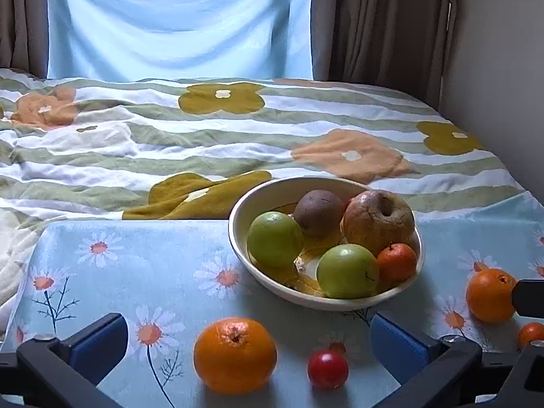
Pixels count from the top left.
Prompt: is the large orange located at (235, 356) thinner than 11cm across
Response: Yes

